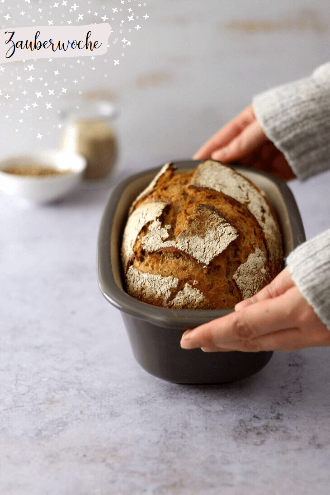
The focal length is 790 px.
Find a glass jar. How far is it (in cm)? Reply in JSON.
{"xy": [92, 137], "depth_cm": 109.4}
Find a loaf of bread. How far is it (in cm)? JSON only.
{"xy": [200, 240], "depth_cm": 70.7}
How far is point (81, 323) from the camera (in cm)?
82.6
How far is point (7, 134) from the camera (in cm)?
122.3
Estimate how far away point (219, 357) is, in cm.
68.6
